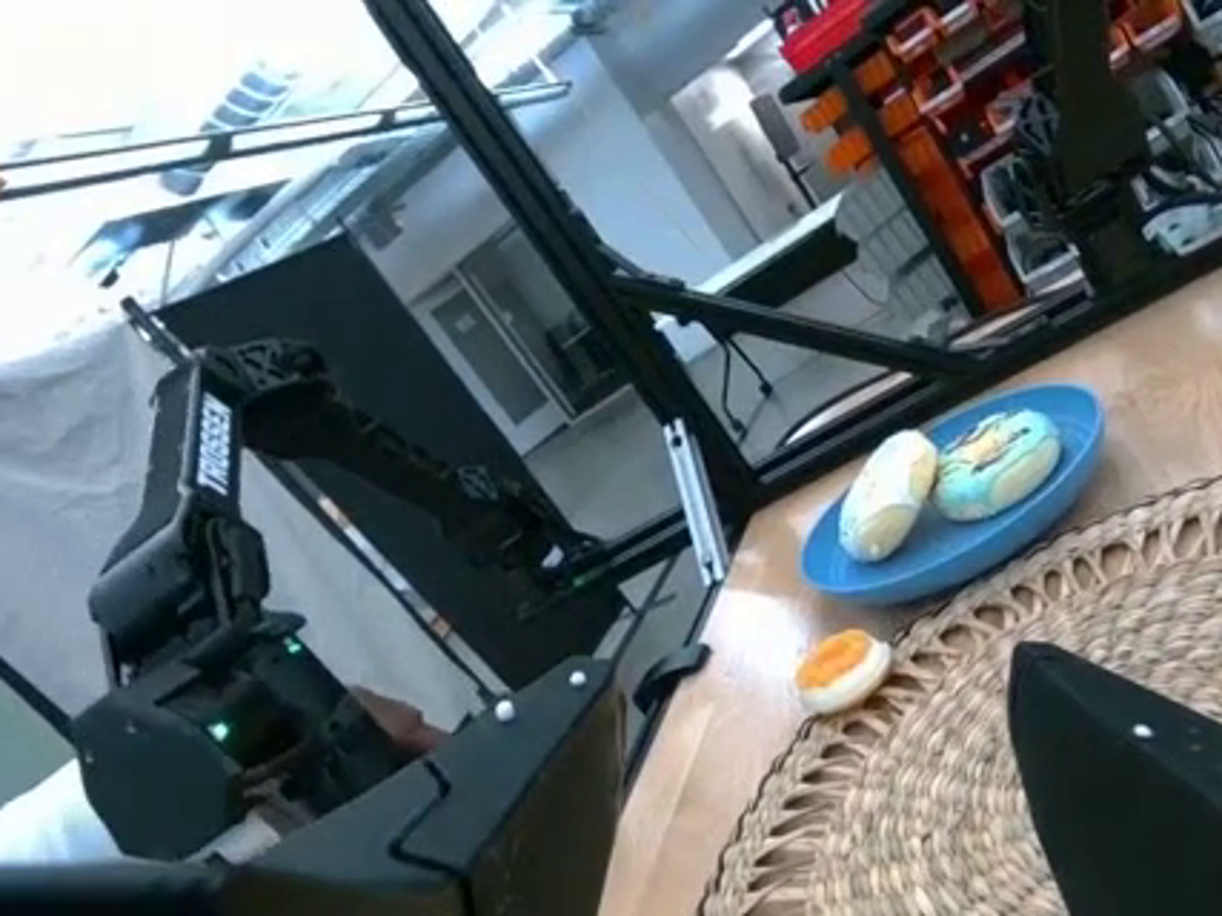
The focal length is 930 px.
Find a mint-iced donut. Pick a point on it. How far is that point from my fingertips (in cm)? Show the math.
Where the fingertips would meet: pixel (823, 687), depth ≈ 10.9 cm
Mint-iced donut: pixel (997, 462), depth ≈ 50.9 cm
Ahead = object depth - fingertip depth = 50.9 - 10.9 = 40.0 cm
Right of the fingertips ≈ 13.5 cm
Down from the fingertips ≈ -5.6 cm
Straight-line distance = sqrt(ahead^2 + right^2 + down^2) = sqrt(40.0^2 + 13.5^2 + (-5.6)^2) = 42.6 cm
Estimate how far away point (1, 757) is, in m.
1.768
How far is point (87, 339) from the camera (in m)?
2.215
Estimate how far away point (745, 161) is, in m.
4.597
